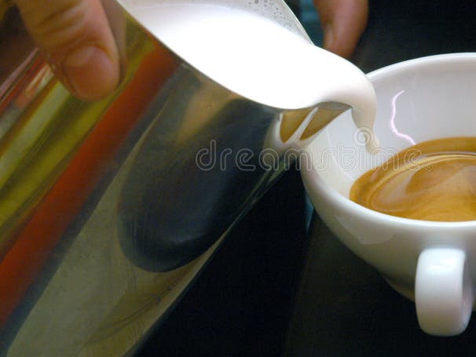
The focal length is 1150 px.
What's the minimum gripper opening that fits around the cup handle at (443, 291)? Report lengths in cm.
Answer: 1.7 cm wide.
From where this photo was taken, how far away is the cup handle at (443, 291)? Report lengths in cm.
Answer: 32.9 cm, roughly.
